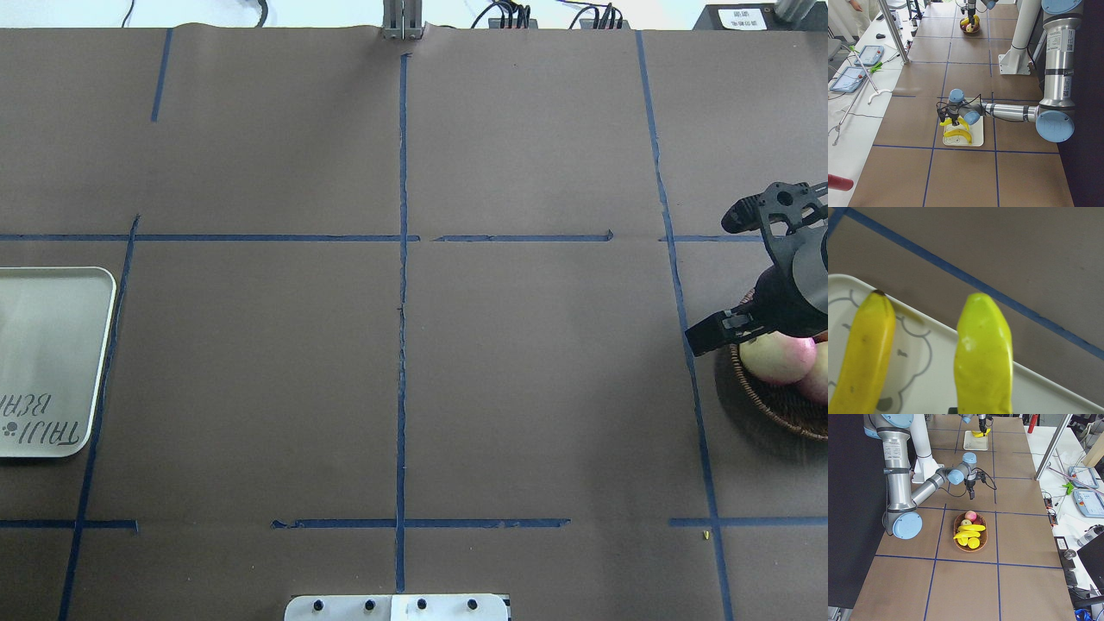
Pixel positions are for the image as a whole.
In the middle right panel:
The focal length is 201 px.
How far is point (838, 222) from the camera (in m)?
0.20
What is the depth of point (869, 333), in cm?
15.8
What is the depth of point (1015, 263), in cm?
22.5
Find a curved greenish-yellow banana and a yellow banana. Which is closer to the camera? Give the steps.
Curved greenish-yellow banana: pixel (983, 353), depth ≈ 10.5 cm
Yellow banana: pixel (862, 353), depth ≈ 15.5 cm
Compare the depths: 10.5 < 15.5
Answer: curved greenish-yellow banana
